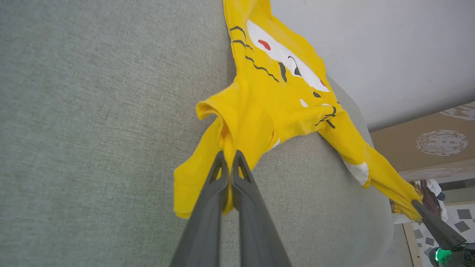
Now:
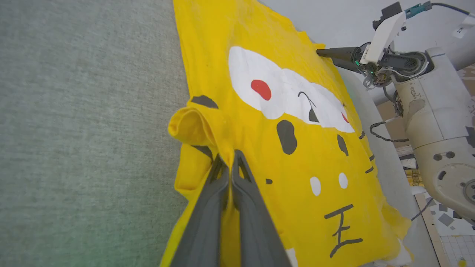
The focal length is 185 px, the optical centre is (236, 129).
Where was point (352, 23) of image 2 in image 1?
[354, 54]
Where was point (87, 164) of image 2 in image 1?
[162, 115]
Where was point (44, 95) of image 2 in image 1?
[142, 71]
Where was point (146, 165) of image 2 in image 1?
[192, 124]
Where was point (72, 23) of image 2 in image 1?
[157, 31]
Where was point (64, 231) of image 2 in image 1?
[145, 149]
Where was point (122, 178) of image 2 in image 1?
[179, 128]
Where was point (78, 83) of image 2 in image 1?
[160, 68]
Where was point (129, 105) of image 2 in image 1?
[186, 86]
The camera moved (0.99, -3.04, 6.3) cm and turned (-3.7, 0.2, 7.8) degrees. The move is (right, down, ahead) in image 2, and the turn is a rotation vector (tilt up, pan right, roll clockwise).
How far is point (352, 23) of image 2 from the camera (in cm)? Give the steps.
Same point in image 1: (354, 54)
Lens distortion: small
With the camera's turn undone = (354, 54) rotated by (3.7, -0.2, -7.8) degrees = (344, 24)
Parallax in x = 344 − 352 = -8 px, too small to triangulate
Depth ≈ 57.2 cm
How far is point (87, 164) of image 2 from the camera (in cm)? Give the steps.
Same point in image 1: (162, 115)
Lens distortion: small
With the camera's turn undone = (162, 115) rotated by (3.7, -0.2, -7.8) degrees = (159, 113)
Parallax in x = 159 − 87 = 72 px
Pixels from centre = 159 − 236 = -77 px
Depth = (focal length × move right − pixels from centre × move ahead) / parallax = (185 × 0.99 − (-77) × 6.3) / 72 = (183.15 − (-485.1)) / 72 = 668.25 / 72 = 9.3 cm
